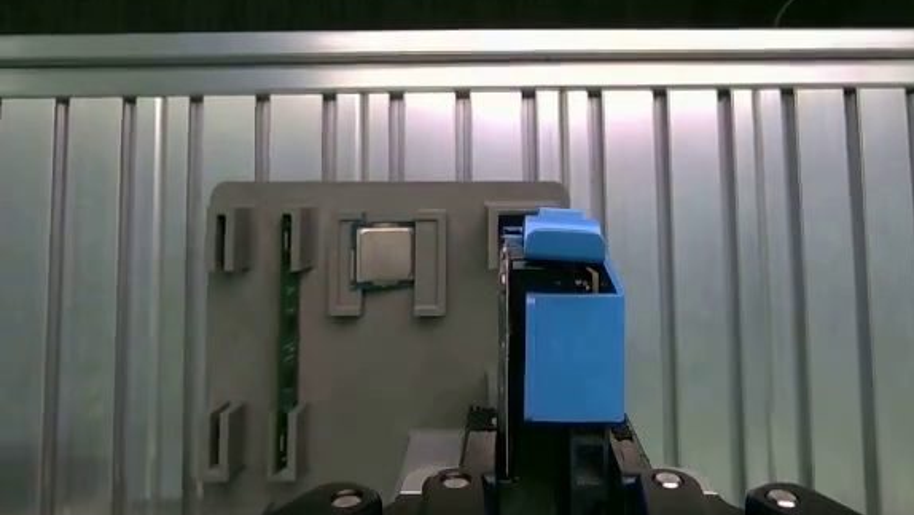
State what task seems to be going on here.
A gripper seems to be placing or removing a blue and black part on a grey board that holds computer components.

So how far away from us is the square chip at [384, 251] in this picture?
roughly 35.3 cm

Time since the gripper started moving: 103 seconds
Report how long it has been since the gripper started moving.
It has been 103 seconds since the gripper started moving.

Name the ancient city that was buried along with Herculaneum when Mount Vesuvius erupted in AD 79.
Pompeii was buried along with Herculaneum in that eruption.

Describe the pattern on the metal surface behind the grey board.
Parallel vertical ridges and grooves

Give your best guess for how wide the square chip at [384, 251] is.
roughly 3.1 cm

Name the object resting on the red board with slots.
The board with slots is grey, not red, and it holds a square silver chip and a thin green circuit board.

